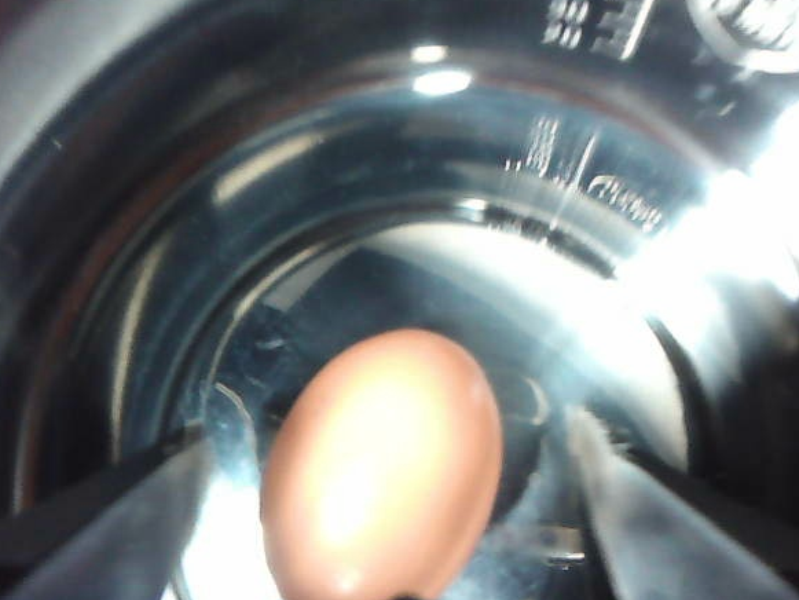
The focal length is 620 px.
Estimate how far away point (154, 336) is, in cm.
15.5
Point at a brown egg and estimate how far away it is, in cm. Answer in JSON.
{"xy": [380, 487], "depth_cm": 10.1}
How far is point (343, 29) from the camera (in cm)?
12.1
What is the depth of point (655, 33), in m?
0.110
